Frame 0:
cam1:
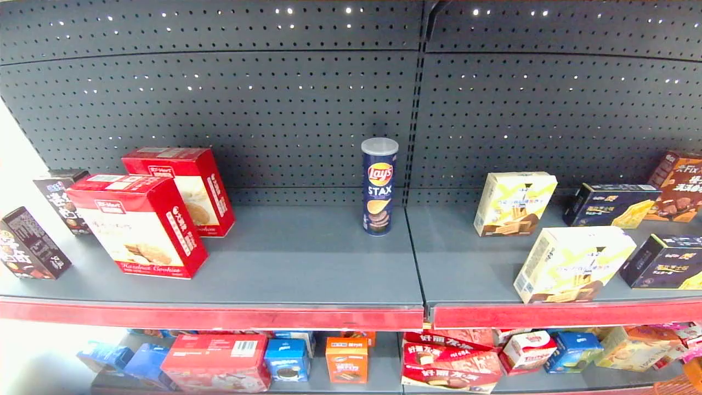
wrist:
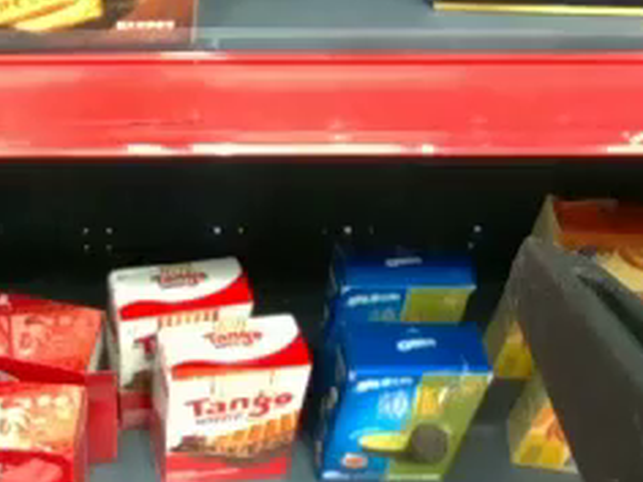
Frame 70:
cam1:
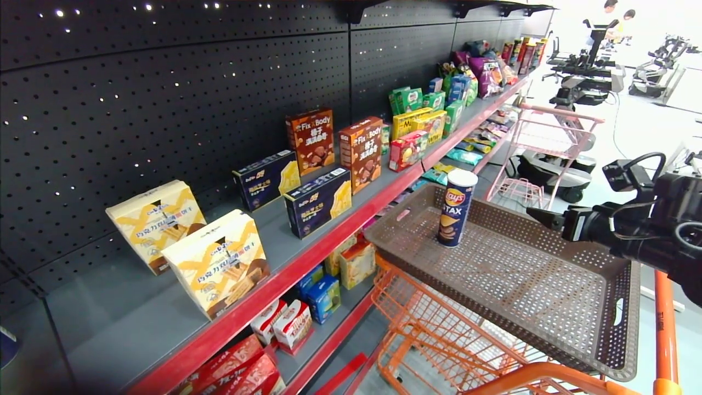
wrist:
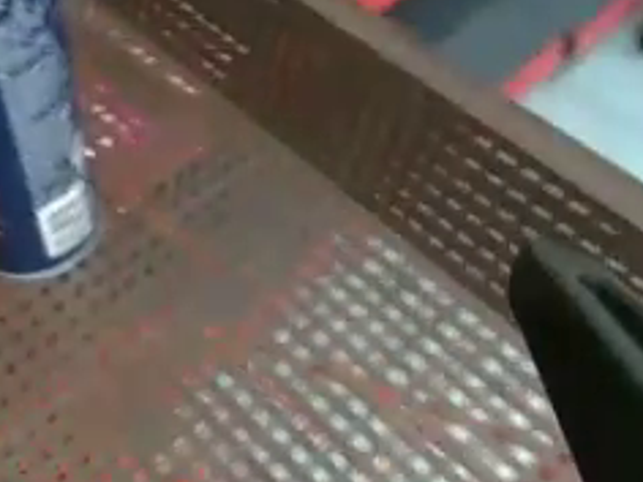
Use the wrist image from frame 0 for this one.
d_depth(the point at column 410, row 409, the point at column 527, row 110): 6.4 inches.
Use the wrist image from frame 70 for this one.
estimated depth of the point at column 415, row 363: 16.3 inches.
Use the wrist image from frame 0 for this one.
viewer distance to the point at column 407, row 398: 22.0 inches.
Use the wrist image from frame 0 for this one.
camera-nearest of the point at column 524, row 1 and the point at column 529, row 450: The point at column 524, row 1.
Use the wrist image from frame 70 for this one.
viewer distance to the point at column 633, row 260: 15.0 inches.
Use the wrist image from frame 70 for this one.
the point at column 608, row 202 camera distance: 15.0 inches.
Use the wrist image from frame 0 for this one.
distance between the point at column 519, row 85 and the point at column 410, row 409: 9.4 inches.
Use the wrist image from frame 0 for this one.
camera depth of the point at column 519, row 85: 15.6 inches.
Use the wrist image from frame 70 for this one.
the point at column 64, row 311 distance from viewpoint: 15.8 inches.
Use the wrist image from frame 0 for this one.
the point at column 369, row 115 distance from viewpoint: 15.2 inches.
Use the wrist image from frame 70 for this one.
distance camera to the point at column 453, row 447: 15.6 inches.
